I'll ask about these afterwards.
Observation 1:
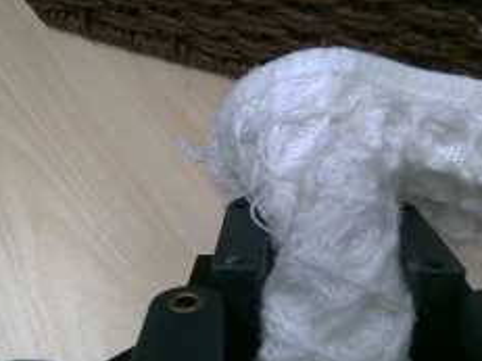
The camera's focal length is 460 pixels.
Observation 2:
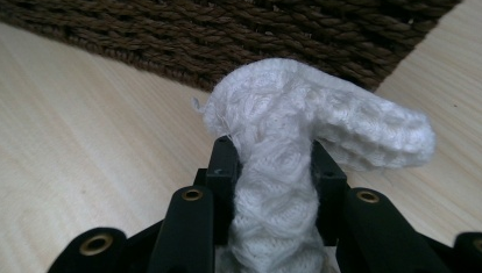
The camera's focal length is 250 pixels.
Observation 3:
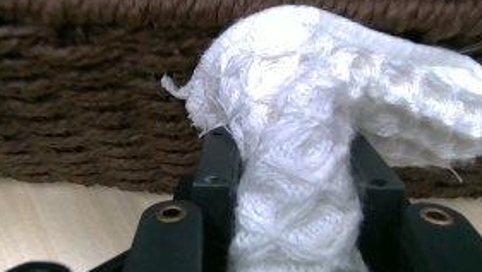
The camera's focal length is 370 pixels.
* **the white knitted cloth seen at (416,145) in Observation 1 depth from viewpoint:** 8.2 cm
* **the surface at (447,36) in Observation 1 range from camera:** 14.7 cm
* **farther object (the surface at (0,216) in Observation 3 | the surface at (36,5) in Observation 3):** The surface at (0,216) in Observation 3
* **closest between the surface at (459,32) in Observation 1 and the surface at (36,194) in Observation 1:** The surface at (459,32) in Observation 1
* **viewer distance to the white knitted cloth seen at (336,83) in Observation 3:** 7.9 cm
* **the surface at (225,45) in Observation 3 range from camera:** 8.1 cm
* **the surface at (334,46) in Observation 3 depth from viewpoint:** 7.8 cm
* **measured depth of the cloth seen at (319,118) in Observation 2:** 8.6 cm
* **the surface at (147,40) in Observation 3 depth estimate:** 10.4 cm
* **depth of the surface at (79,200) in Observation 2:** 11.9 cm
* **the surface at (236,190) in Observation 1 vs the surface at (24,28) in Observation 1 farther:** The surface at (24,28) in Observation 1
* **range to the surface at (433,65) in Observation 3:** 8.4 cm
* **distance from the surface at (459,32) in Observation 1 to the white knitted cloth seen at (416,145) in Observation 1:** 8.4 cm
